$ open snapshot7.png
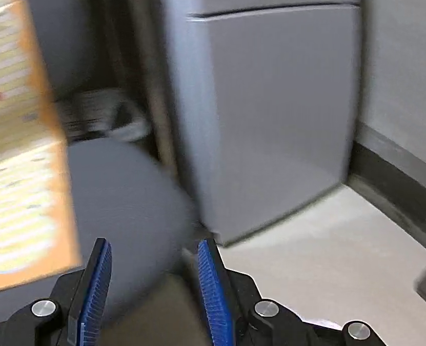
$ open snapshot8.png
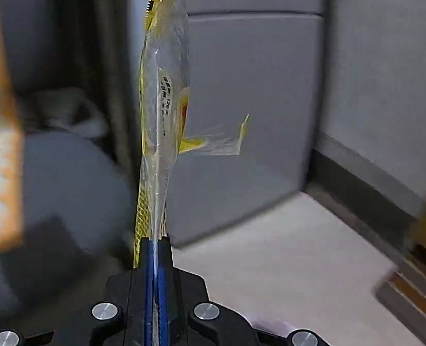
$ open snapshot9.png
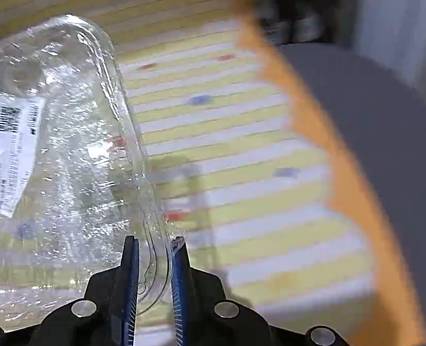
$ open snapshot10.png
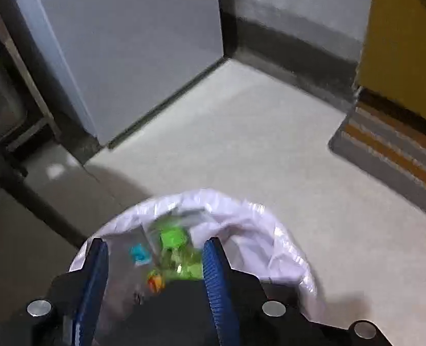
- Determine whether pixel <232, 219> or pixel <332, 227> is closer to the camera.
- pixel <232, 219>
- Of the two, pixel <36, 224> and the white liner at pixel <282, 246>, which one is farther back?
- pixel <36, 224>
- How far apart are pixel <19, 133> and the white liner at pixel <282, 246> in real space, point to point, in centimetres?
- around 76.2cm
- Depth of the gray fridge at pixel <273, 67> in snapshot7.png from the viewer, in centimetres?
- around 65.4cm
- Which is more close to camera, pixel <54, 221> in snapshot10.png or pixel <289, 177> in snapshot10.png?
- pixel <54, 221> in snapshot10.png
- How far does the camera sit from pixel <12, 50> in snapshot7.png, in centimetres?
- around 41.8cm
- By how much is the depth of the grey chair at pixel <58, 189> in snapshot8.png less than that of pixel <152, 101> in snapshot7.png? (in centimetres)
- 40.8cm
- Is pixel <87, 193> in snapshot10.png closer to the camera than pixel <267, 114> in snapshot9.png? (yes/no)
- no
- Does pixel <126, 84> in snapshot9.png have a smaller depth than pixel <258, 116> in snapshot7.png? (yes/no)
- yes
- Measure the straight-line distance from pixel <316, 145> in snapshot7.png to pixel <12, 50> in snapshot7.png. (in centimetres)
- around 77.4cm
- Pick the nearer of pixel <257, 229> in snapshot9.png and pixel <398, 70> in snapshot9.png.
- pixel <257, 229> in snapshot9.png
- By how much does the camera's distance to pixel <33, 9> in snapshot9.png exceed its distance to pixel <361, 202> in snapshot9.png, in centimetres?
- around 4.9cm
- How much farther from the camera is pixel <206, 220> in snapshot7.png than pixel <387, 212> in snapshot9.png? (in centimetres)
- 70.0cm
